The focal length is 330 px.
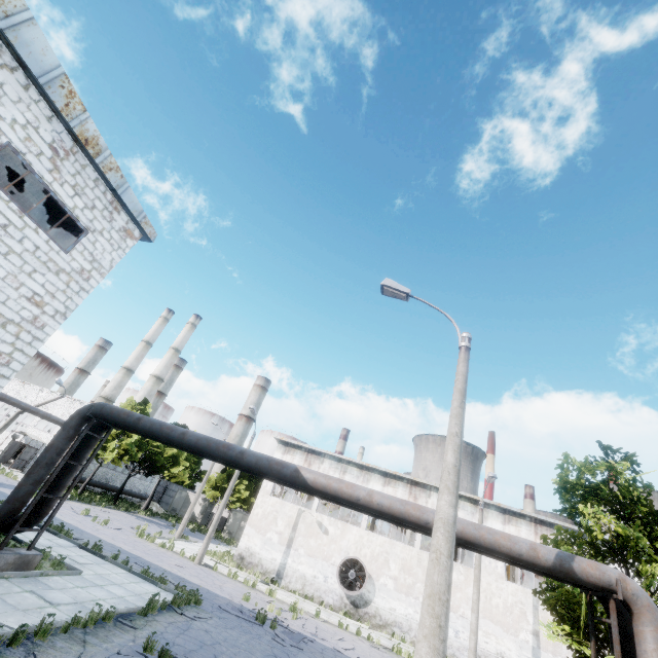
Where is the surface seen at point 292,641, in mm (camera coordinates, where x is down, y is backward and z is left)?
(13130, -13844, 1536)

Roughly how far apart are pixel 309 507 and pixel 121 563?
104ft

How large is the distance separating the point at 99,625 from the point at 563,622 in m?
12.6

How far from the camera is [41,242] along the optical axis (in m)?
9.48

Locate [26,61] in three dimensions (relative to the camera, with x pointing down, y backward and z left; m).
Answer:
(-6.67, -8.19, 7.54)

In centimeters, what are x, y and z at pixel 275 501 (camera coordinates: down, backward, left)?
(1423, -2719, 446)

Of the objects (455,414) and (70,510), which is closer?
(455,414)

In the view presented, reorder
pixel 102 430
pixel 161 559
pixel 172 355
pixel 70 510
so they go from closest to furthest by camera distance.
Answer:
1. pixel 102 430
2. pixel 161 559
3. pixel 70 510
4. pixel 172 355

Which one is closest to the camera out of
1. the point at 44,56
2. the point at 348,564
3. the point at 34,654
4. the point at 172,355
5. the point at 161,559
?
the point at 34,654

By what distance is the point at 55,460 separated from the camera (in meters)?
11.2

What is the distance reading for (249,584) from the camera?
20.9 metres

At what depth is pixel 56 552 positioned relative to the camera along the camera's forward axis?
44.6 feet

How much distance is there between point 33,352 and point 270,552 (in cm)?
2289

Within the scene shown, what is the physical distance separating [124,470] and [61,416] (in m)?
13.9

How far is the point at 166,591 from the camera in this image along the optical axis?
13969 mm

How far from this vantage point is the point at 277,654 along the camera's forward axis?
11.8 m

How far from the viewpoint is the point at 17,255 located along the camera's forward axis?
9008 millimetres

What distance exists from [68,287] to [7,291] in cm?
157

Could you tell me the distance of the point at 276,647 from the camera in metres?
12.5

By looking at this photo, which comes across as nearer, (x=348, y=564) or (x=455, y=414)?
(x=455, y=414)

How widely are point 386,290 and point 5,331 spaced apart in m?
10.6

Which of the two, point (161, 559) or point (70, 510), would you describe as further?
point (70, 510)

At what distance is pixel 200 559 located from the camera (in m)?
21.6
